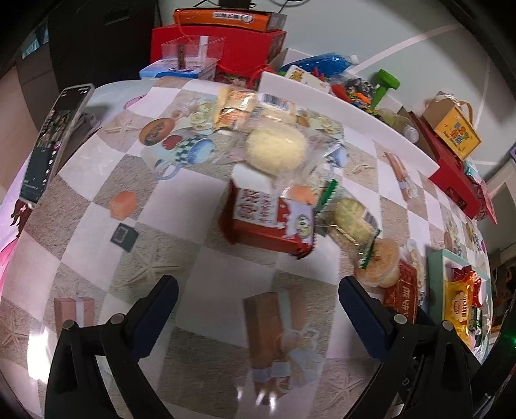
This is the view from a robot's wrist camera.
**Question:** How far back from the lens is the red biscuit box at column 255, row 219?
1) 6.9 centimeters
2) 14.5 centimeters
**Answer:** 2) 14.5 centimeters

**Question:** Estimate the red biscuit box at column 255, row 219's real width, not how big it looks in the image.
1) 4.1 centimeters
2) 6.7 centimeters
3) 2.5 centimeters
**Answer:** 1) 4.1 centimeters

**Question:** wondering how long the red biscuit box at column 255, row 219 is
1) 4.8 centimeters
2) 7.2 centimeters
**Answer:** 2) 7.2 centimeters

